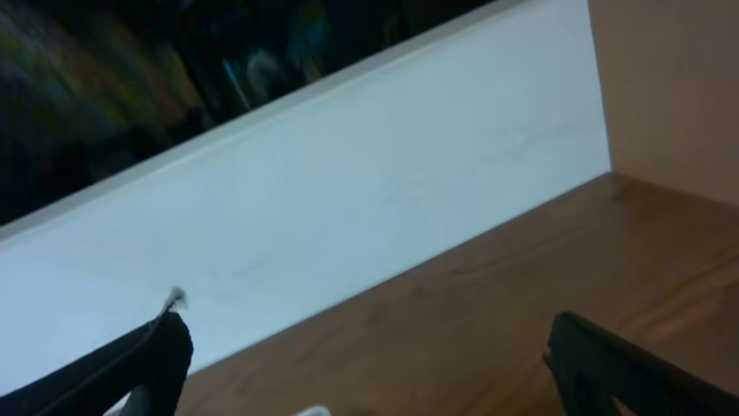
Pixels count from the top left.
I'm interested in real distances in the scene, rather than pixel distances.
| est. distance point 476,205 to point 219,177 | 45.5 centimetres. |
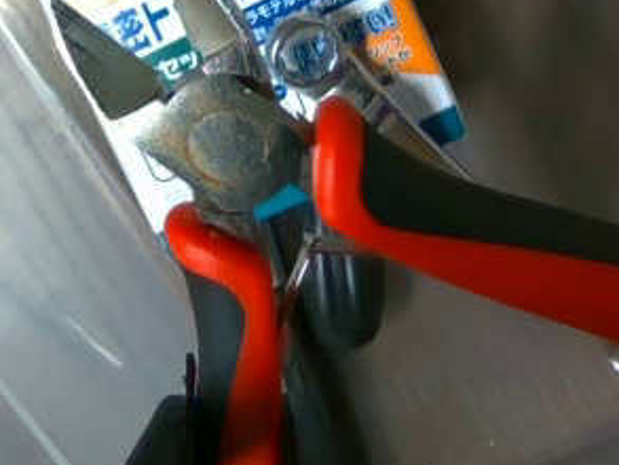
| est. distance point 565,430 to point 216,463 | 17.8 centimetres. |
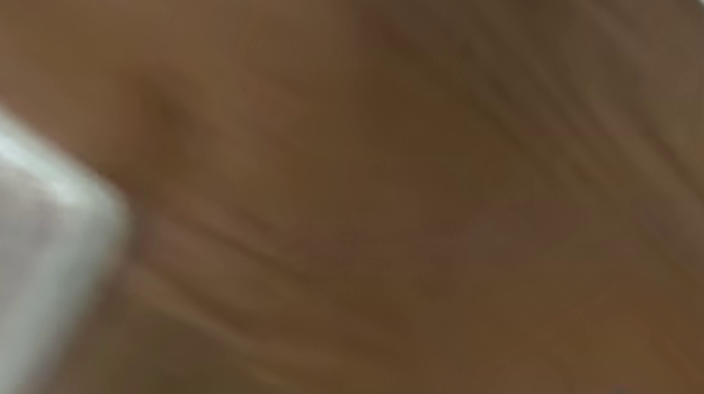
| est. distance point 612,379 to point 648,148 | 14.8 centimetres. |
